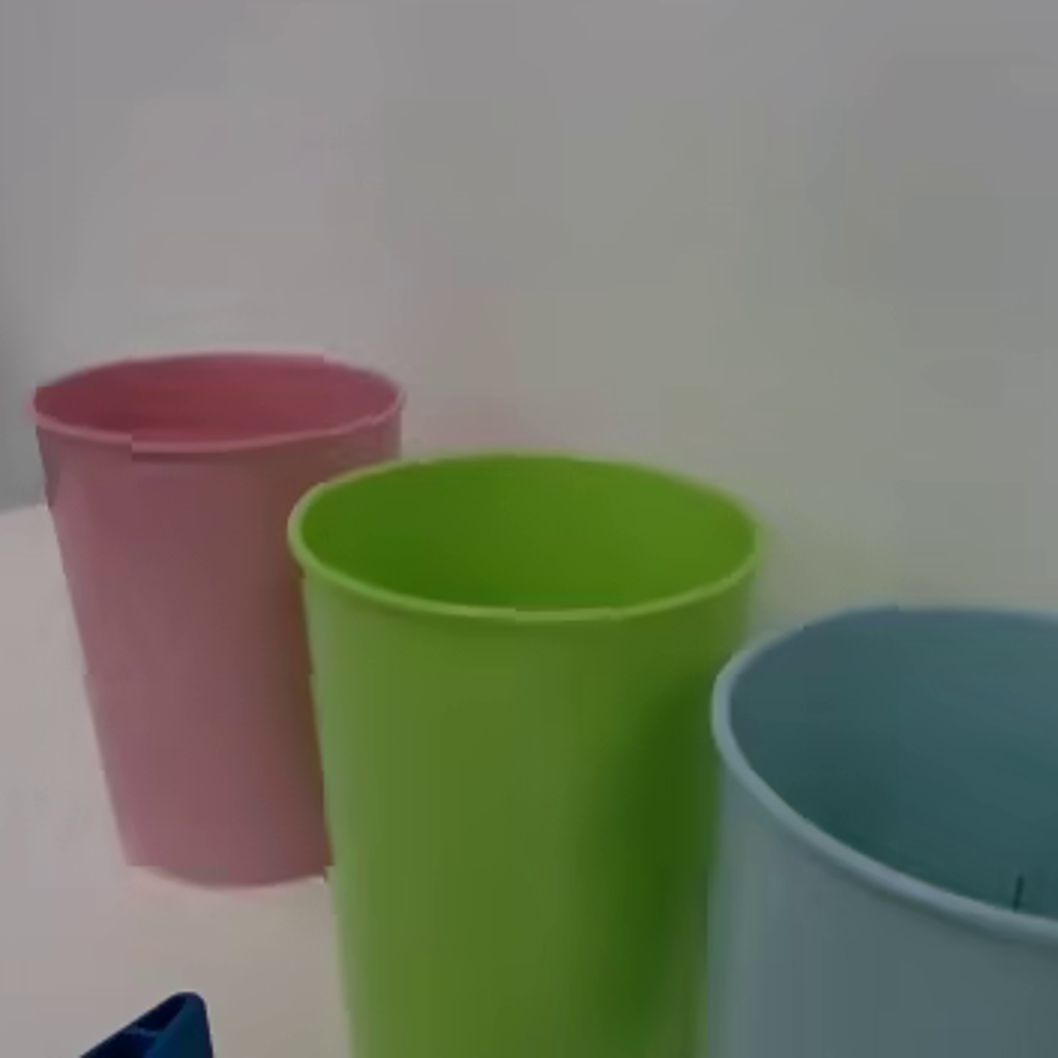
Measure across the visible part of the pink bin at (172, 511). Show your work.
True span ≈ 26.8 cm
Edge pixels: (217, 355), (217, 882)
Apparent span = 882 - 355 = 527 px
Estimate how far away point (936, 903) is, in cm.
23.3
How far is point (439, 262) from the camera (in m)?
0.590
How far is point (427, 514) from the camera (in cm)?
47.3
